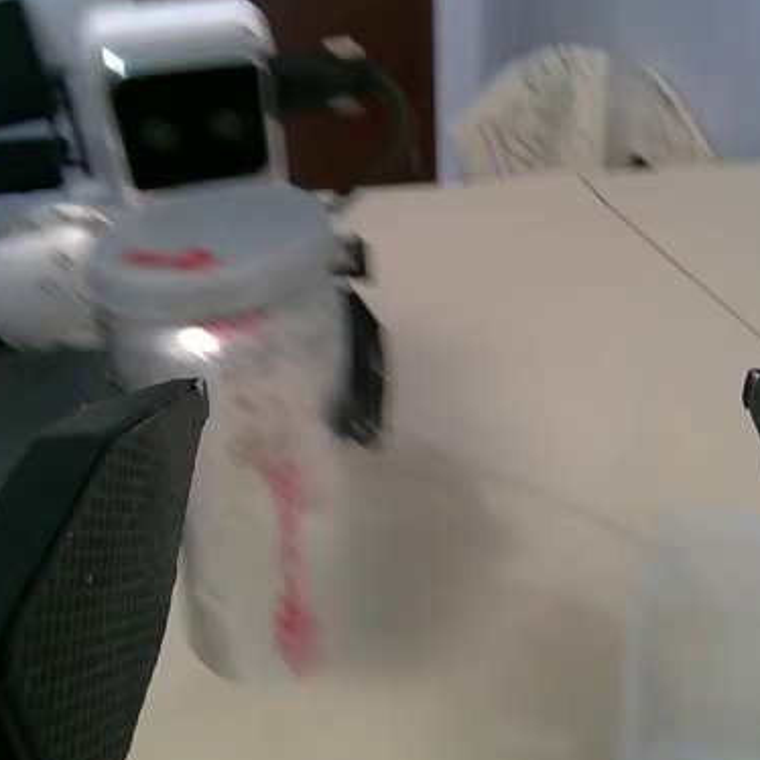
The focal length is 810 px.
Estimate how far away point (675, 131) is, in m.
1.306
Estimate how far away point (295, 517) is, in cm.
17.1
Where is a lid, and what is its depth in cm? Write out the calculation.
Position in the image: (220, 248)
Edge pixels: (92, 278), (330, 223)
Span in the image = sqrt((330 - 92)^2 + (278 - 223)^2) = 244 px
Actual span: about 4.9 cm
Distance = focal length * actual span / span in the image = 810 * 4.9 / 244 = 16.3 cm
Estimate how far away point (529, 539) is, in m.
0.328
